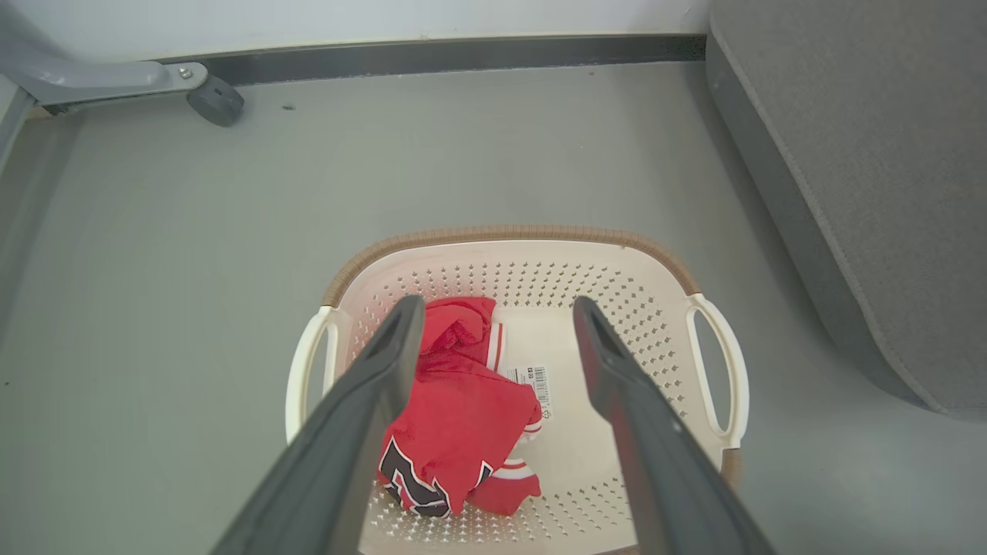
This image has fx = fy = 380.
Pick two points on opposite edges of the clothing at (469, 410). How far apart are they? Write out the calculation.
Actual size ~ 19.2 cm
Opposite edges: (435, 515), (497, 325)
Size in the image = sqrt((497 - 435)**2 + (515 - 325)**2) = 200 px
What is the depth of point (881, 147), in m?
0.322
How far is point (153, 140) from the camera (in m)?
0.480
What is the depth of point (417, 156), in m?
0.509
